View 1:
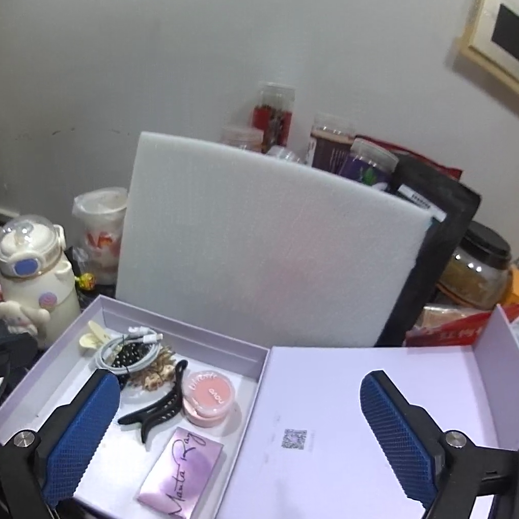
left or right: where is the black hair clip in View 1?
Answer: left
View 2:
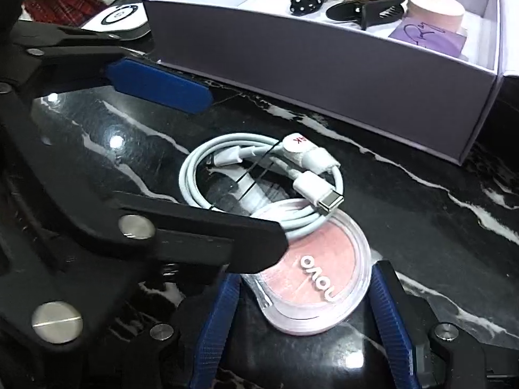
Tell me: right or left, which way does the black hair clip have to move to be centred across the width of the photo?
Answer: left
